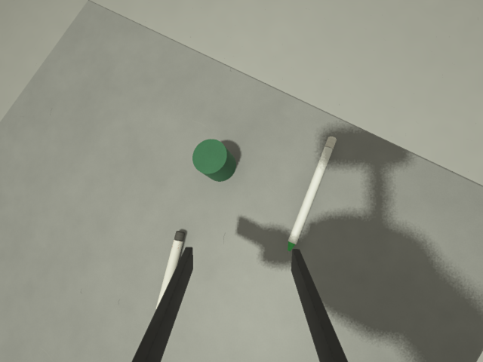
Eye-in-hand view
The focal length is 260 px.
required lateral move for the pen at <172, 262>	left
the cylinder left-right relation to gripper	left
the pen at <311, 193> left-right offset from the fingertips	6.0 cm to the right
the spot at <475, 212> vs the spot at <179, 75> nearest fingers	the spot at <475, 212>
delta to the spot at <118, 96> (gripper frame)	15.1 cm to the left, then 11.4 cm up, then 17.6 cm forward
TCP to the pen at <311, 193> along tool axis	7.2 cm
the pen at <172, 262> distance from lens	24.7 cm
